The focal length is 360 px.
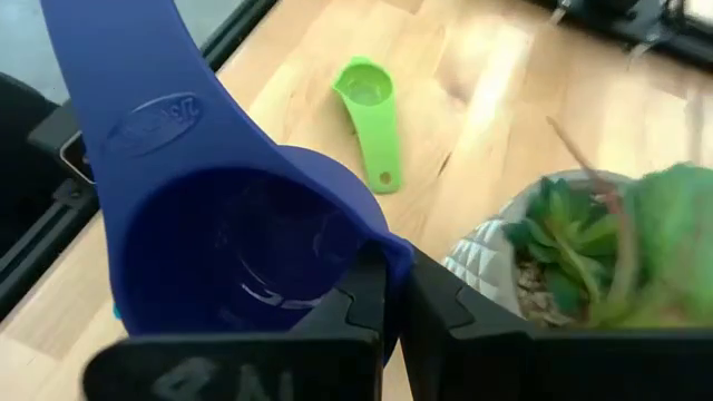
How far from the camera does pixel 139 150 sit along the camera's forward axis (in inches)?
3.90

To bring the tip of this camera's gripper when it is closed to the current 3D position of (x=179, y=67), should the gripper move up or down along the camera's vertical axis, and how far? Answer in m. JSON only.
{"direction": "up", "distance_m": 0.054}

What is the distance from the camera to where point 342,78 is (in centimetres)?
33.5

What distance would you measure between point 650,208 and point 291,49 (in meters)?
0.330

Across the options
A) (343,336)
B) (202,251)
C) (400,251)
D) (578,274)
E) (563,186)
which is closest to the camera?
(343,336)

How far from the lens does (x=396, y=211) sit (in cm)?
30.5

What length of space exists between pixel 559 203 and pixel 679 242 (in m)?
0.044

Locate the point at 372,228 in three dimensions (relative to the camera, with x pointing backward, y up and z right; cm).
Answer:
(-9.5, -0.7, 0.4)

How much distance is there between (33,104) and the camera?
0.296 m

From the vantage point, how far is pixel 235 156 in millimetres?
99

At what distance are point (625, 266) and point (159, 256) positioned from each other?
171 millimetres

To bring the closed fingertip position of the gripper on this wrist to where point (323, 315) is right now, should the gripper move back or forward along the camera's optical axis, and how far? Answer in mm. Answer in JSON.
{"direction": "back", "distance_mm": 46}

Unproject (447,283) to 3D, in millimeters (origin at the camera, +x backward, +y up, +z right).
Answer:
(-77, -18, 19)

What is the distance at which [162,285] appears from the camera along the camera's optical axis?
0.117m

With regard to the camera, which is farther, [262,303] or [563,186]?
[563,186]

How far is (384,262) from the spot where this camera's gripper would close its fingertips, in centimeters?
2.0

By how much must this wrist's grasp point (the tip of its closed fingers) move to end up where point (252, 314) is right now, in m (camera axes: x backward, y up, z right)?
(-0.023, -0.023, -0.048)

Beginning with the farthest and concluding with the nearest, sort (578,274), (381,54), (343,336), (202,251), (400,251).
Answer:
(381,54) > (578,274) > (202,251) > (400,251) > (343,336)

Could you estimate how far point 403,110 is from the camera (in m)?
0.353

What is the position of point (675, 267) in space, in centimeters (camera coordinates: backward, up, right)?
(-13.4, -2.5, 12.0)

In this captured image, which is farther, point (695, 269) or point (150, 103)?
point (695, 269)

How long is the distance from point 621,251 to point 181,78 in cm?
17.1

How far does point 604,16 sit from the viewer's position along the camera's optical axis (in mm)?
432

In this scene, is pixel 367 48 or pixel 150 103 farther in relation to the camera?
pixel 367 48

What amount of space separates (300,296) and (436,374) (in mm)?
77

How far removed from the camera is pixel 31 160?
0.275 metres

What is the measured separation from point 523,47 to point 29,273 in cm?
50.2
